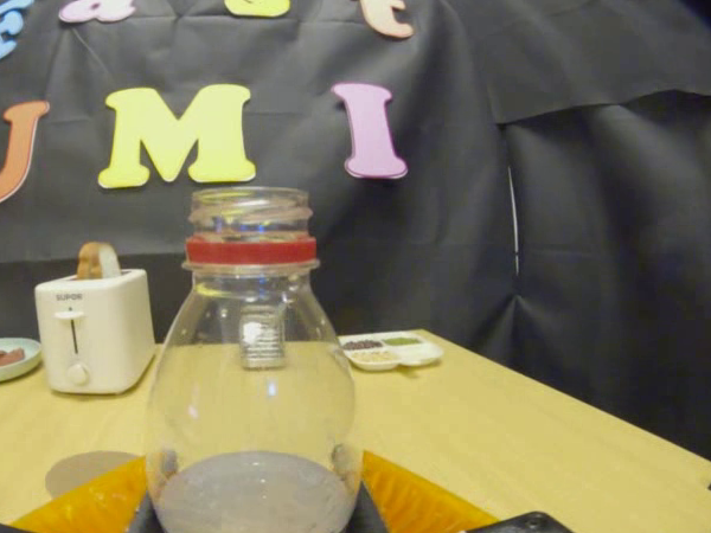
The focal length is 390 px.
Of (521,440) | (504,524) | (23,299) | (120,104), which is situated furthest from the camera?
(120,104)

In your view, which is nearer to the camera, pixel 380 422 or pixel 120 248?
pixel 380 422

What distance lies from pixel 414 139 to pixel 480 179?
22.0 cm

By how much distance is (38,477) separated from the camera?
17.9 centimetres

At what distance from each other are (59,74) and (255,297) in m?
1.059

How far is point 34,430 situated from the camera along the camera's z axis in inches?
9.71

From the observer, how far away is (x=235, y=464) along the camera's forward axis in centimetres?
7.4

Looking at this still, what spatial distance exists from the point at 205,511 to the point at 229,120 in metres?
0.883

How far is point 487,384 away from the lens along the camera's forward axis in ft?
1.578

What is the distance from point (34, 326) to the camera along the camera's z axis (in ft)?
1.963

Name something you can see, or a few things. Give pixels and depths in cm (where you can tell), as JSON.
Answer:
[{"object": "clear bottle", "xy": [252, 386]}, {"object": "white divided dish", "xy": [392, 348], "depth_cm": 57.9}, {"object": "orange coaster", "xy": [81, 511], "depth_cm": 6.4}, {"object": "white toaster", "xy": [93, 329], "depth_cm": 35.3}, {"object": "wooden table", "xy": [525, 434], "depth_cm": 33.5}]

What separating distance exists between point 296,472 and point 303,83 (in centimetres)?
98.4

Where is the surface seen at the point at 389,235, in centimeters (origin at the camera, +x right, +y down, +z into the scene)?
(8.0, -8.3, 89.4)

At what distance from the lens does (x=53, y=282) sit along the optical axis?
0.371 metres

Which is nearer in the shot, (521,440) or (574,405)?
(521,440)

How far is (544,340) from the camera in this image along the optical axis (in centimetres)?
95.7

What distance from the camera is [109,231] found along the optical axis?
0.677 metres

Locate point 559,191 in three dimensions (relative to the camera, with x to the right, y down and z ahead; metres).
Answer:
(0.560, -0.236, 0.919)
